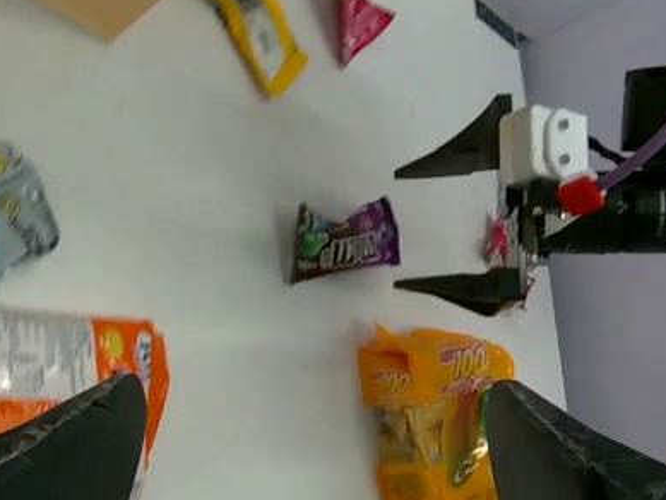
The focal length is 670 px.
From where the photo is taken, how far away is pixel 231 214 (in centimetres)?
49.5

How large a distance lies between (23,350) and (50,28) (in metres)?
0.210

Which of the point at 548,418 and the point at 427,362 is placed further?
the point at 427,362

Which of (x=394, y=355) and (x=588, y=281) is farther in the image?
(x=588, y=281)

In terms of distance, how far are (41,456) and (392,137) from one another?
0.602 m

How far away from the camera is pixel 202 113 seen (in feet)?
1.636

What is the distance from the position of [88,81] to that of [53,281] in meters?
0.134

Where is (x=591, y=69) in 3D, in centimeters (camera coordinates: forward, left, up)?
(94.6, -35.6, 24.6)

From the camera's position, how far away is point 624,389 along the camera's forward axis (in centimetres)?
82.9

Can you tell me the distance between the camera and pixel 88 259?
1.320 ft

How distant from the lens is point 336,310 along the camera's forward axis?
1.812 feet

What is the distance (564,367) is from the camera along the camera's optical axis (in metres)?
0.885

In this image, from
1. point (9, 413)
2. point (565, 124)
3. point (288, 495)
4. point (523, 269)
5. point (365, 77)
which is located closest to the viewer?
point (9, 413)

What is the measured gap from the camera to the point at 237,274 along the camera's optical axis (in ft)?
1.589

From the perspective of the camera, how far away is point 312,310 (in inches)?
20.92

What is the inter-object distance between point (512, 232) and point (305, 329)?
0.576 ft

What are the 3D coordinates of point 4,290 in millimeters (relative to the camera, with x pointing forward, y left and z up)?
(361, 177, -22)

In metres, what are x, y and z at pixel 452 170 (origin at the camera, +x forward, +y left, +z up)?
(0.511, -0.090, 0.059)

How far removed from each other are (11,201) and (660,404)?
75.0 cm

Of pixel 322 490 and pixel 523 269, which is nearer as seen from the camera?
pixel 523 269

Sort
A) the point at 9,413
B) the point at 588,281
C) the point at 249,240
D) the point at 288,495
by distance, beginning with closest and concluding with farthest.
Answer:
the point at 9,413, the point at 288,495, the point at 249,240, the point at 588,281

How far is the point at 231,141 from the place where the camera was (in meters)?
0.514

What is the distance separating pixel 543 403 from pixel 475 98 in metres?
0.750
